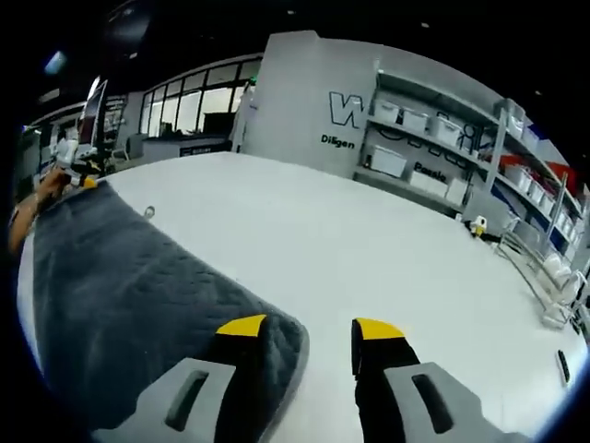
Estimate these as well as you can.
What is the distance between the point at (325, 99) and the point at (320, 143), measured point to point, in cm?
The actual distance between the point at (325, 99) and the point at (320, 143) is close to 64.9 centimeters.
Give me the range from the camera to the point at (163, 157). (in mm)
The estimated depth of the point at (163, 157) from the camera is 1966 millimeters.
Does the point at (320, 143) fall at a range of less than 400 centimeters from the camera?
yes
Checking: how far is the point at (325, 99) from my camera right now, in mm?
Relative to the camera, the point at (325, 99) sits at a depth of 2200 millimeters.
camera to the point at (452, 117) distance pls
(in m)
The point at (452, 117) is at a depth of 1.678 meters.
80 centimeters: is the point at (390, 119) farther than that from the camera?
yes
